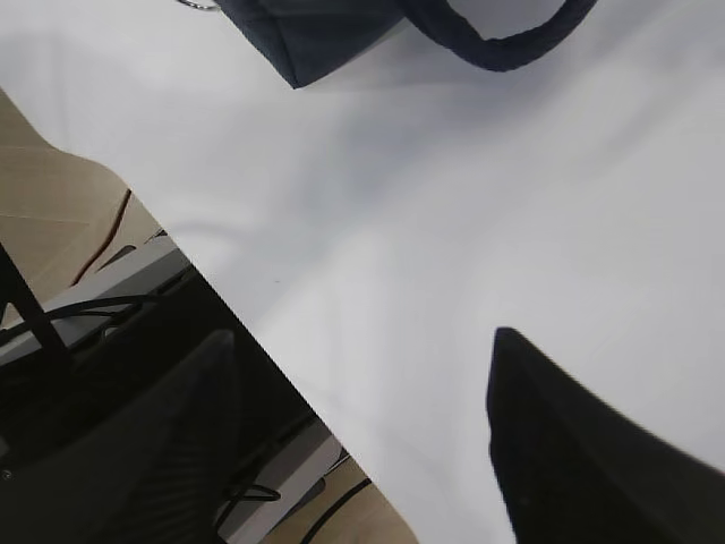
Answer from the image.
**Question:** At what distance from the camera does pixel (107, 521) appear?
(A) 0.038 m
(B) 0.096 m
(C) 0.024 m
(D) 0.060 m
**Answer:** (D) 0.060 m

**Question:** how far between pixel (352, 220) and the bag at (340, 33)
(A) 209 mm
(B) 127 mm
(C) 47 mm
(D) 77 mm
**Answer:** (B) 127 mm

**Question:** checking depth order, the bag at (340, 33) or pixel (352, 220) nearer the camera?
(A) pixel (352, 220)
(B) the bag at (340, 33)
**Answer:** (B) the bag at (340, 33)

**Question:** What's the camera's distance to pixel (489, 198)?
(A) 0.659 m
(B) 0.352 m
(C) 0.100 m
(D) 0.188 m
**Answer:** (B) 0.352 m

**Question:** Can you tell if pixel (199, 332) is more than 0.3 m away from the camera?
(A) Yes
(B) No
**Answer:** (A) Yes

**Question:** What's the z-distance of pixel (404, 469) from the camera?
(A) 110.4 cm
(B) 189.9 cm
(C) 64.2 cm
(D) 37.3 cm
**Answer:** (D) 37.3 cm

